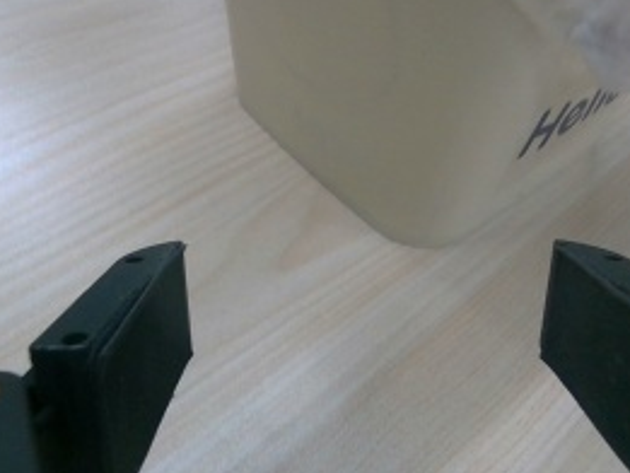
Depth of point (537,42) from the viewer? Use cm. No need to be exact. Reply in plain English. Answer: Estimated at 13 centimetres.
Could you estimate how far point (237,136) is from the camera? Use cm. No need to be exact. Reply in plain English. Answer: Somewhere near 24 centimetres.
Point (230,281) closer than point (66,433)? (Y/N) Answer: N
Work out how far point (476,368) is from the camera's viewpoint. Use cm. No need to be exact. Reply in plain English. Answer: 17 centimetres, roughly.
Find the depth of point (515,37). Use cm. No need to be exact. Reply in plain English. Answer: Somewhere near 13 centimetres.
